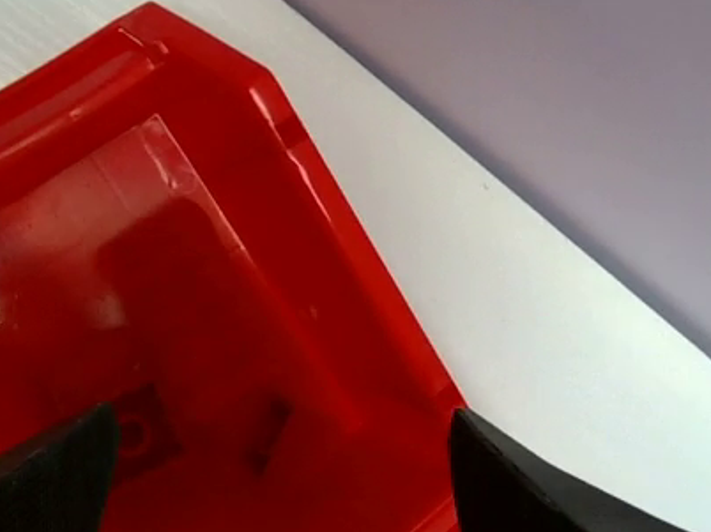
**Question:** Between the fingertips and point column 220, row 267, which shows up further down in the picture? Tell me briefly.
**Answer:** The fingertips are further down in the picture.

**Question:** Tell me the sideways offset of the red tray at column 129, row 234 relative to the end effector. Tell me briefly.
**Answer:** Estimate: 5.6 centimetres left.

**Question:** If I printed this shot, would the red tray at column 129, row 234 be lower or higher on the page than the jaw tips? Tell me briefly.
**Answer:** In the shot, the red tray at column 129, row 234 appears higher than the jaw tips.

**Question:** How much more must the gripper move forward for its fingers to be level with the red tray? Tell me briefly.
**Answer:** About 9.6 centimetres, forward only.

